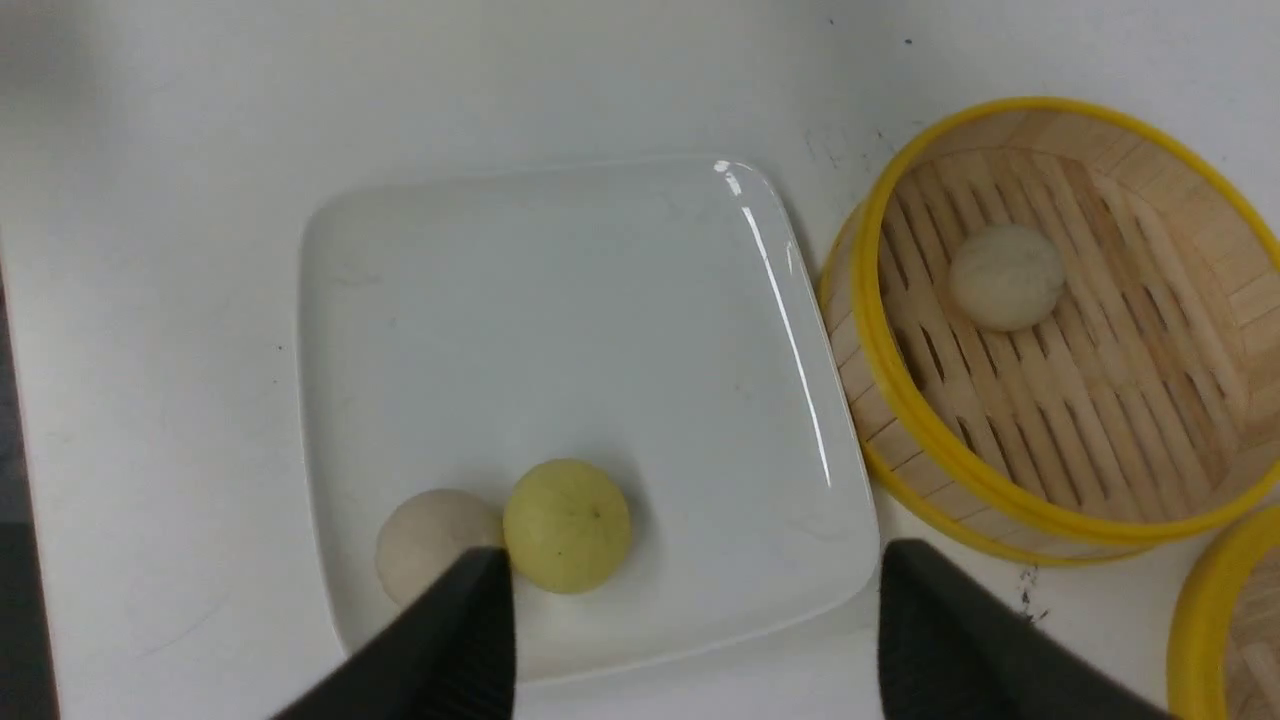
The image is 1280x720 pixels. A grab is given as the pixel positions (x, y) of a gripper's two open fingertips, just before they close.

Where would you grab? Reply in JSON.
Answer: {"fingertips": [[935, 240], [1048, 343]]}

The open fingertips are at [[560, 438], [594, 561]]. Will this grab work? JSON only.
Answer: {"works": false, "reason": "finger_hits_object"}

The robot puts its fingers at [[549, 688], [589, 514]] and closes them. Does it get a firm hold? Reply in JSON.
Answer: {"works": false, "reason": "finger_hits_object"}

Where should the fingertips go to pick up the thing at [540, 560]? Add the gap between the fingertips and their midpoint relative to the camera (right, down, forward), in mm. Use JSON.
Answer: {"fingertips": [[456, 470], [612, 609]], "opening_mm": 90, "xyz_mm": [-54, 69, 385]}

